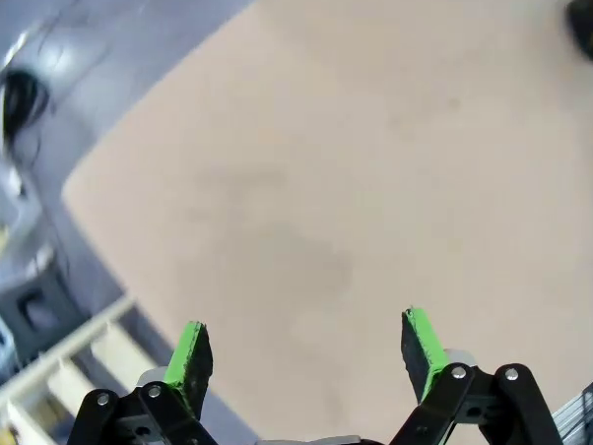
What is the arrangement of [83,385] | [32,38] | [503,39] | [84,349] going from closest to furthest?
[503,39] < [83,385] < [32,38] < [84,349]

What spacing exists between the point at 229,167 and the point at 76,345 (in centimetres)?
111.3

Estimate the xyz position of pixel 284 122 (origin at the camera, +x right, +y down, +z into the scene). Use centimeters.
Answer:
(-1.1, -8.8, 30.5)

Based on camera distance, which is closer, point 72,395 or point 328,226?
point 328,226

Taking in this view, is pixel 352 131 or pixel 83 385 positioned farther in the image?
pixel 83 385

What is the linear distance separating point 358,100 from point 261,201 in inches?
4.87

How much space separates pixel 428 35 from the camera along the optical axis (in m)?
0.279

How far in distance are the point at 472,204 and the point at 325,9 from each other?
22.2 cm

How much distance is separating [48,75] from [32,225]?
2.274ft

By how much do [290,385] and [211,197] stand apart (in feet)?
0.692

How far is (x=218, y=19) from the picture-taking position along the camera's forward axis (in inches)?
43.80

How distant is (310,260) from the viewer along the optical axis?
0.325m

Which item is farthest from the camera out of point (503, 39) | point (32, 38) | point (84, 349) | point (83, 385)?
point (84, 349)

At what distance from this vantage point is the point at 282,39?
0.292m

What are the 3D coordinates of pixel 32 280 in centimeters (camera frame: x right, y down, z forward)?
(-111.5, 24.1, 121.0)

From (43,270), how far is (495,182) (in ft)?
5.479

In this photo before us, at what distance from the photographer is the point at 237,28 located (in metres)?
0.293

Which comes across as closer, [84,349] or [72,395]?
[72,395]

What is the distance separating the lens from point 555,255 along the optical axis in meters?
0.300

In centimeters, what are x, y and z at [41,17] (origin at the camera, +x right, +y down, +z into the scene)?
(-117.7, -96.5, 115.2)

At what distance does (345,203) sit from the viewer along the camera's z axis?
1.026 ft

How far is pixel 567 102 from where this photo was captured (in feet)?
0.894

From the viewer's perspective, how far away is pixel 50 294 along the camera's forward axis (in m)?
1.260
